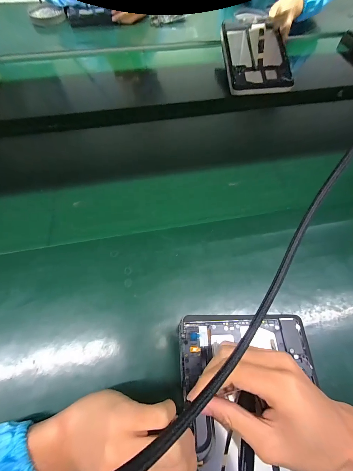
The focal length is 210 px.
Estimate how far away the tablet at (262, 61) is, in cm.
55.4
